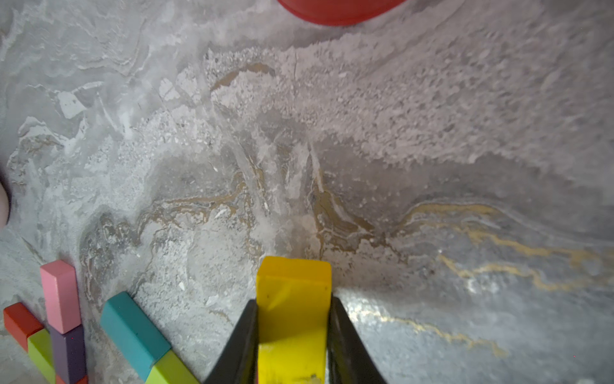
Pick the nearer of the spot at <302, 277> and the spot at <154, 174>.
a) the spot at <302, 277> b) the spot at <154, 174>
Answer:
a
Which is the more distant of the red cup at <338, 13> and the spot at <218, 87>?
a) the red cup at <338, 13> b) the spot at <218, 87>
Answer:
b
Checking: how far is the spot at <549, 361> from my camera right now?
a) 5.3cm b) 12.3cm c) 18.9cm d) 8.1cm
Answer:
d
